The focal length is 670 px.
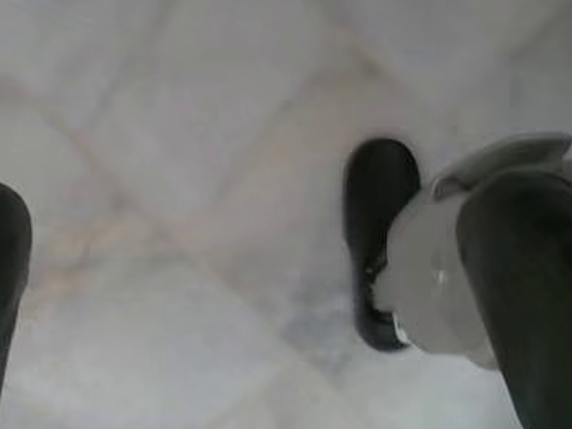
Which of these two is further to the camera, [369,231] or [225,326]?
[225,326]

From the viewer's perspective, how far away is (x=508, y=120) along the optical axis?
596 millimetres

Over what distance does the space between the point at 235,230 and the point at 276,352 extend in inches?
4.66

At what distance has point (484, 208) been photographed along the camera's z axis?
4.10 inches

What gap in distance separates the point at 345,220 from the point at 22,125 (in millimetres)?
315

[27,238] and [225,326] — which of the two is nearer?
[27,238]

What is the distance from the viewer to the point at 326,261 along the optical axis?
0.611 metres

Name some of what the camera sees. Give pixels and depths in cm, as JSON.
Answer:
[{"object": "white marble floor", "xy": [161, 30], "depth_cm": 59.2}]

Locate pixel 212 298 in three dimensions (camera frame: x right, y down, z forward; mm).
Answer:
(-69, 77, 618)

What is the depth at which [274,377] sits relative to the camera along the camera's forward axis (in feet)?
2.046

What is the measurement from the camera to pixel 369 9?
586mm

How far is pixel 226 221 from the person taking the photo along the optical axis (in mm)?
610

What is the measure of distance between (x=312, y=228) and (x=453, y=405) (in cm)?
20.1

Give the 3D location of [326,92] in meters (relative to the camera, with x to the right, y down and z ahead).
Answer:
(0.035, -0.108, 0.595)

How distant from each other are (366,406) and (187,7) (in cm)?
39.6

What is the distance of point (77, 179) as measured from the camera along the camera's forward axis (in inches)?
24.10

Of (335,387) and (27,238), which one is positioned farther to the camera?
(335,387)

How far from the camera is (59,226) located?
618 mm
